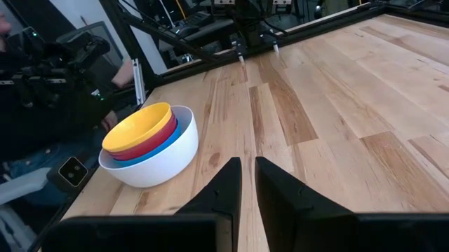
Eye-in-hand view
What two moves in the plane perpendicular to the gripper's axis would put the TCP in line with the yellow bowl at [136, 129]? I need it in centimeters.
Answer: 17 centimeters to the left, 9 centimeters down
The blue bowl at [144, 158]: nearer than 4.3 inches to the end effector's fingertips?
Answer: no
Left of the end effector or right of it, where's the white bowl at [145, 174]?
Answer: left
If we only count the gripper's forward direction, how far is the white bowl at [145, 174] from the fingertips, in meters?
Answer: 0.17 meters
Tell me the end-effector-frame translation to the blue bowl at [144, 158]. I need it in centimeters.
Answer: 13 centimeters to the left, 10 centimeters down, 19 centimeters forward
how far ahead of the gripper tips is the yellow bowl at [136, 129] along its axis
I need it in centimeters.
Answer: 27 centimeters
